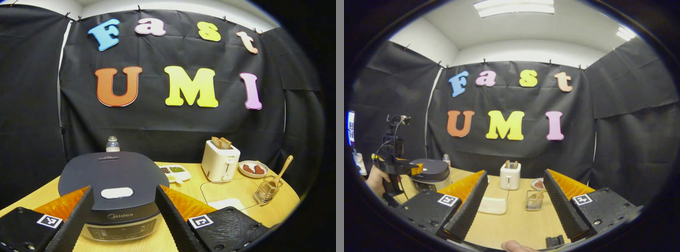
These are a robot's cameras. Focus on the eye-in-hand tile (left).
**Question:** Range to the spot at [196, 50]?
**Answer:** 77.2 cm

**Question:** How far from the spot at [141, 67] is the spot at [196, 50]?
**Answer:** 40.7 cm

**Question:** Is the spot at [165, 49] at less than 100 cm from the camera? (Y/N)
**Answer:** Y

